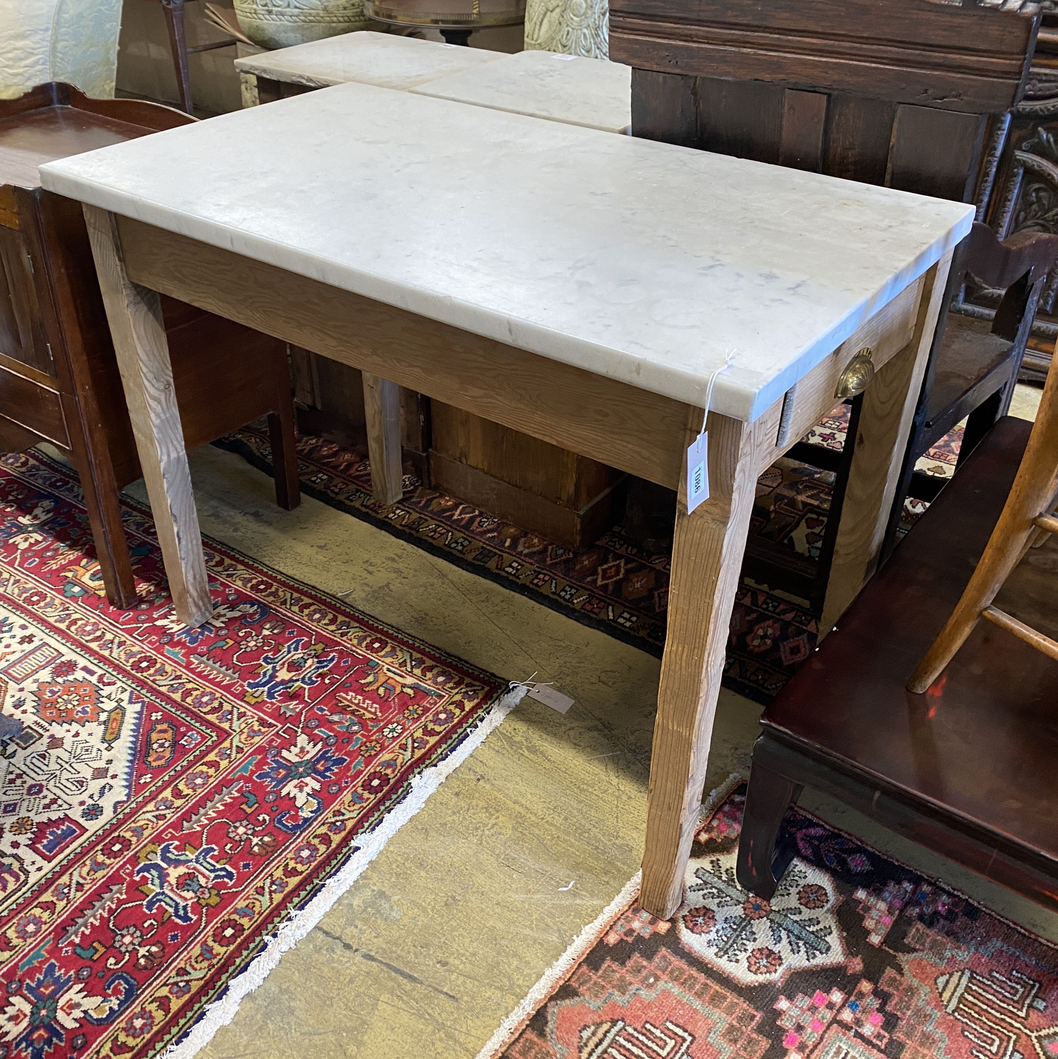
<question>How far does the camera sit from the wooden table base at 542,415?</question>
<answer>1.9 m.</answer>
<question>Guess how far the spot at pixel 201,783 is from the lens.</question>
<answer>2.3 m.</answer>
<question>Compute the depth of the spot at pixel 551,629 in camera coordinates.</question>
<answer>2.7 m.</answer>
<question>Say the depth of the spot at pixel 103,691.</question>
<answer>2.5 m.</answer>
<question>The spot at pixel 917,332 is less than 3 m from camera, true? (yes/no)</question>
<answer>Yes.</answer>
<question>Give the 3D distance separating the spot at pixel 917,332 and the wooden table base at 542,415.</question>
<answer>0.6 m.</answer>
